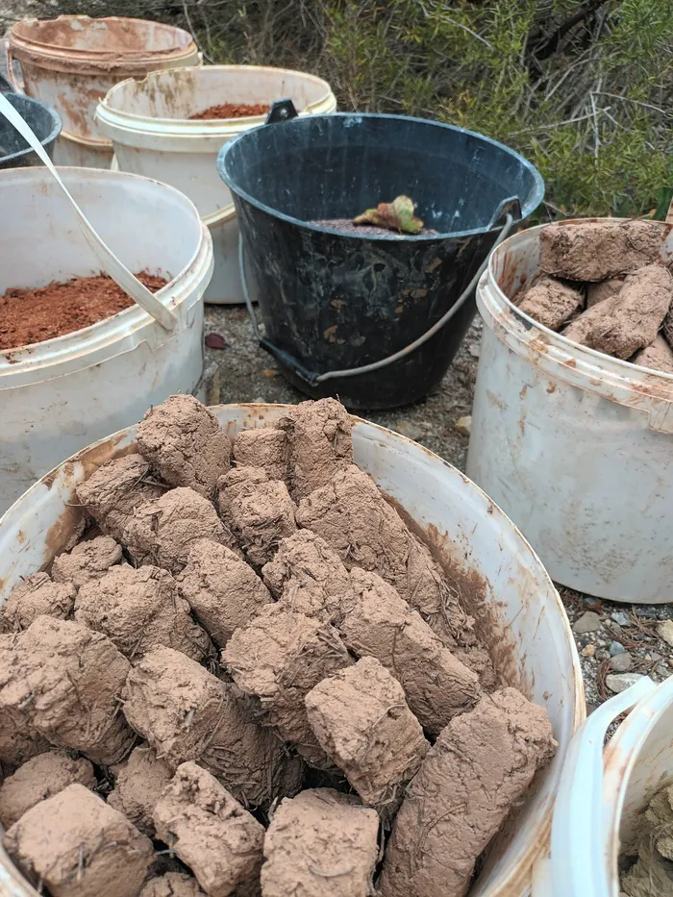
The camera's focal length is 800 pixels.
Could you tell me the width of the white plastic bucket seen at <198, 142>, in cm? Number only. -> 28.3
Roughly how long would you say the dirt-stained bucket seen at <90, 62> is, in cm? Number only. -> 25.8
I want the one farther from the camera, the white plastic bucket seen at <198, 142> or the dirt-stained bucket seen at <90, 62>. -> dirt-stained bucket
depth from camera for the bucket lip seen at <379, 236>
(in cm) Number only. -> 70.8
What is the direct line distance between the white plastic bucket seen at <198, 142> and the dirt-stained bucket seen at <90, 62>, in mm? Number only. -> 291
